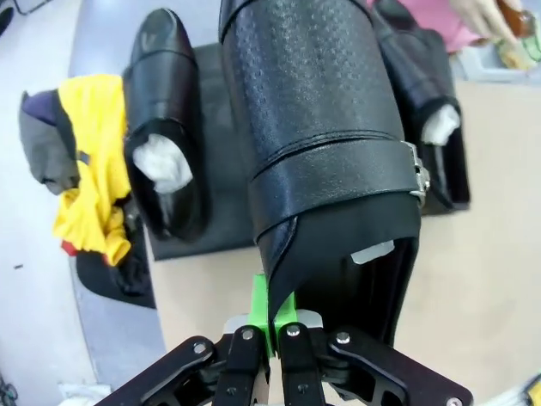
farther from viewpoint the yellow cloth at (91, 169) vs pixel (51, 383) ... Pixel (51, 383)
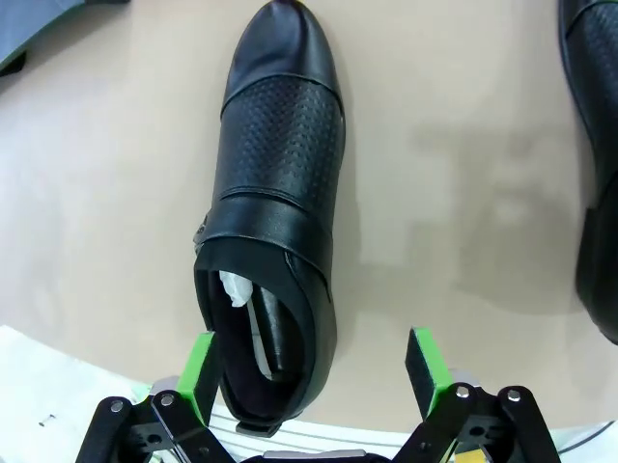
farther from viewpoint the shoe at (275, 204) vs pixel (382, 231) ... Pixel (382, 231)
